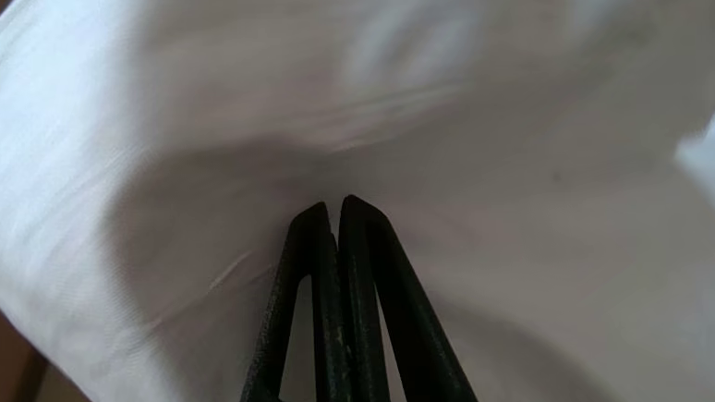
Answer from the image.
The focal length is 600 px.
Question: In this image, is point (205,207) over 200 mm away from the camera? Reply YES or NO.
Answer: NO

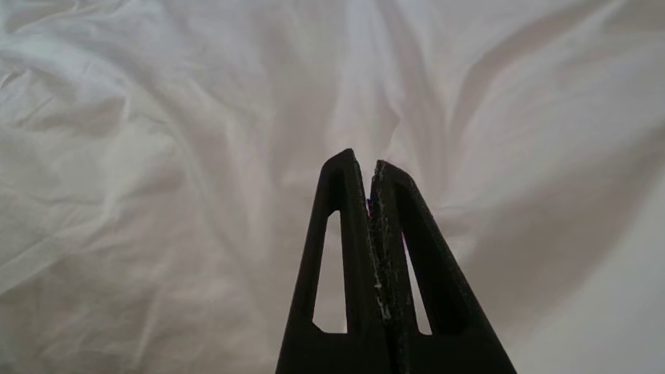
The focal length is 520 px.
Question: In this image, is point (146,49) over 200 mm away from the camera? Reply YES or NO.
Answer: YES

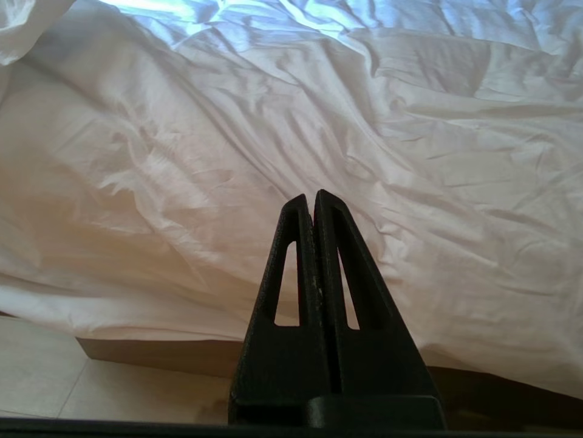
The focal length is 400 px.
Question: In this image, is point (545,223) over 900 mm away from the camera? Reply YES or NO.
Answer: NO

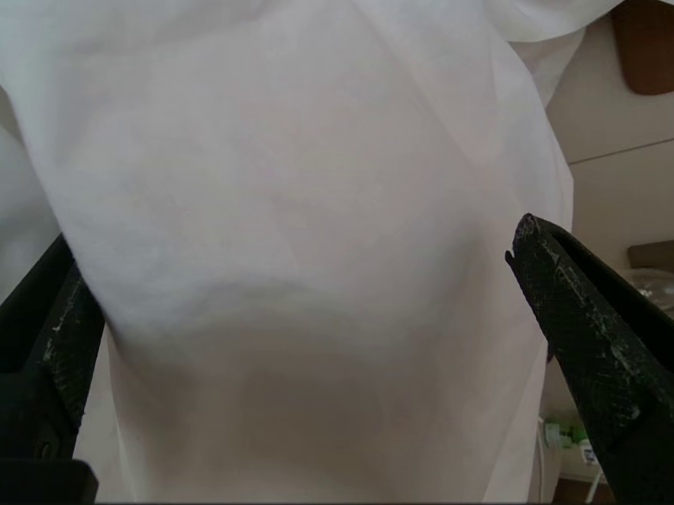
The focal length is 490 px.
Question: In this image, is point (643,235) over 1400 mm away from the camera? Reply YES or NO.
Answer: NO

